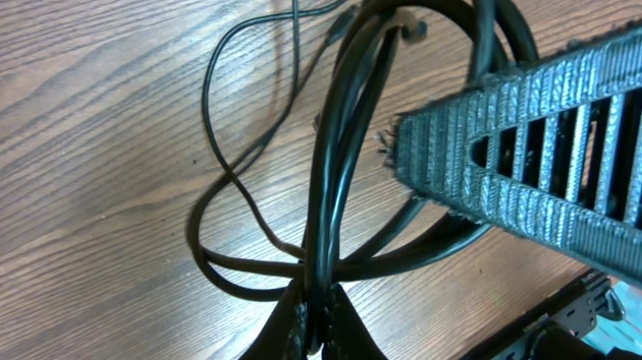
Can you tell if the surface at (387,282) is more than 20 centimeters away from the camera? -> Yes.
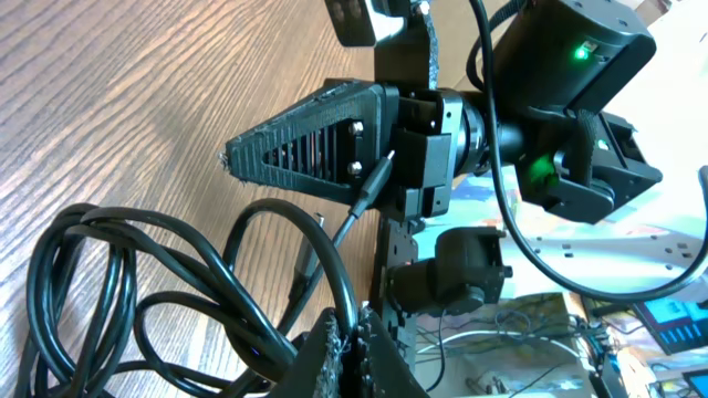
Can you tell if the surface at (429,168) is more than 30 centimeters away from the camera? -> No.
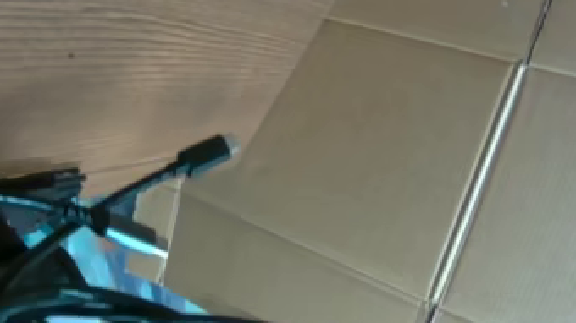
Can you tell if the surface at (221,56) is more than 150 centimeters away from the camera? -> No.
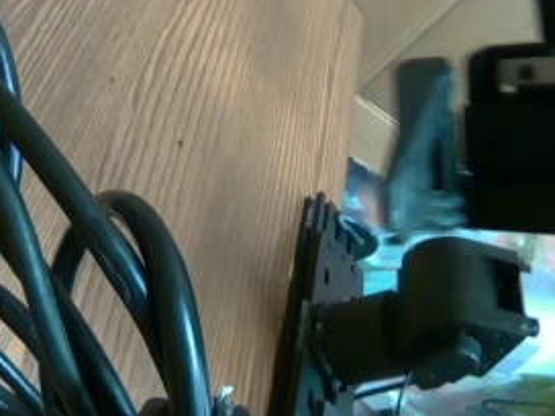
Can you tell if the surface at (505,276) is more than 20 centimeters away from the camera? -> Yes.
